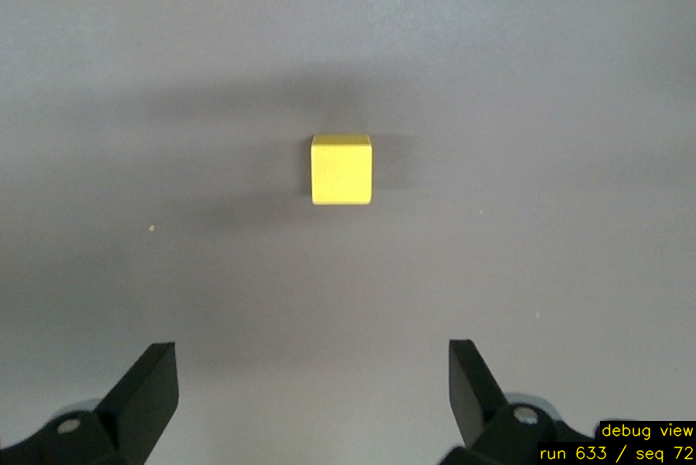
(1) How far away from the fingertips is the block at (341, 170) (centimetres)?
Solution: 22.4 cm.
